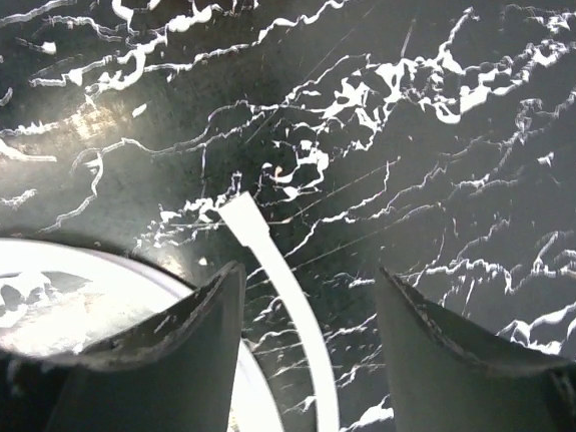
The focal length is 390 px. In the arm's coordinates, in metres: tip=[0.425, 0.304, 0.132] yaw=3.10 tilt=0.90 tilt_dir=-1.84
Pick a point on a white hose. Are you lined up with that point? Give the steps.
White hose: at (241, 214)
Where the gripper would land if lowered vertically: (263, 248)
Offset right in the image ~ -0.014 m
Offset up in the image ~ 0.022 m
Image right, in the arm's axes = (cos(yaw), sin(yaw)) = (cos(3.10), sin(3.10)) = (-0.999, 0.042)
Image up, in the arm's axes = (-sin(yaw), cos(yaw)) = (-0.042, -0.999)
Move = offset right * image right + offset up * image up = -0.014 * (-0.999, 0.042) + 0.022 * (-0.042, -0.999) = (0.013, -0.023) m
Target = tip + move = (0.425, 0.304) + (0.013, -0.023) = (0.438, 0.281) m
Length of the move = sqrt(0.013**2 + (-0.023)**2) = 0.026 m
Lined up (within 0.02 m)? 0.026 >= 0.02, so no
